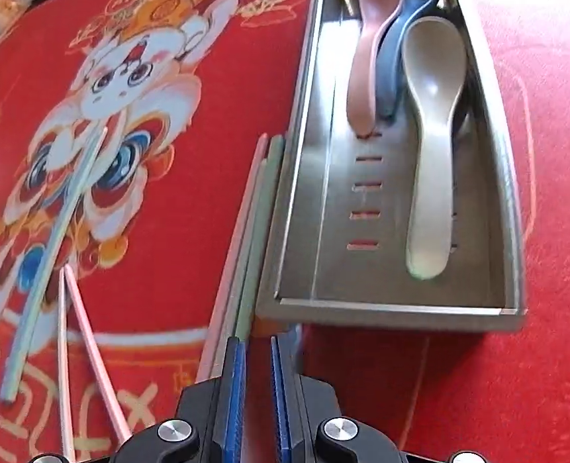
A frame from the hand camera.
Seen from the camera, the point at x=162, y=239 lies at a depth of 23.7 cm.
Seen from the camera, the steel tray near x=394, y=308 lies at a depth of 13.4 cm.
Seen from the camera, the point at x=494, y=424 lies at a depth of 13.7 cm.
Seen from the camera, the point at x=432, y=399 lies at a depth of 15.1 cm.
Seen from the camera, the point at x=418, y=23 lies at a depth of 20.5 cm.
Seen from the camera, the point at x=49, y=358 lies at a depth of 23.0 cm.
